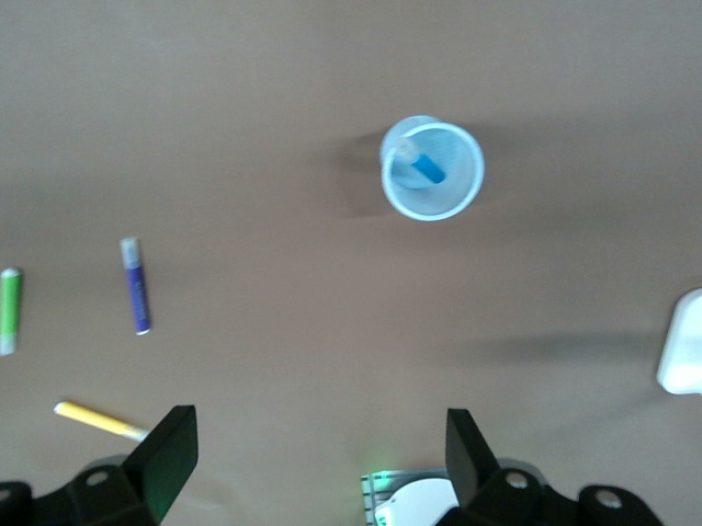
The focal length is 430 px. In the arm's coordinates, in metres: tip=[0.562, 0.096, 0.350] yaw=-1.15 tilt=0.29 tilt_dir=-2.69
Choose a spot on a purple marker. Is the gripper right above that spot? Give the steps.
Purple marker: pixel (129, 243)
Spot straight below the gripper: (337, 194)
Gap right in the picture ≈ -0.251 m
Gap up in the picture ≈ -0.057 m
Picture right, in the arm's axes = (cos(yaw), sin(yaw)) = (cos(-1.15), sin(-1.15)) = (0.408, -0.913)
Picture up, in the arm's axes = (-sin(yaw), cos(yaw)) = (0.913, 0.408)
Move = gap right * picture right + gap up * picture up = -0.251 * (0.408, -0.913) + (-0.057) * (0.913, 0.408) = (-0.154, 0.206) m
Target = tip + move = (0.562, 0.096) + (-0.154, 0.206) = (0.408, 0.302) m
Distance to move = sqrt((-0.154)^2 + 0.206^2) = 0.257 m
Lined up (within 0.02 m)? 0.257 >= 0.02, so no
